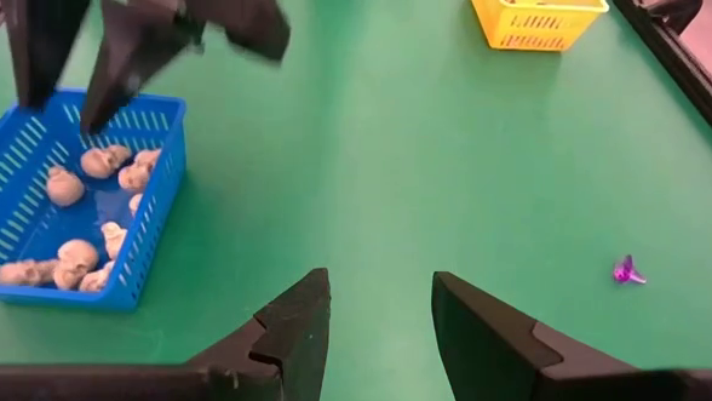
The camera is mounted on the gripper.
Pushing the blue tray seen at (11, 225) from its right side in the image, would it travel toward the edge or the middle of the photo?
(1) the edge (2) the middle
(1)
To get rid of the blue tray seen at (11, 225) with a single half-width crop, which side should I cut away, right or left?
(1) right (2) left
(2)
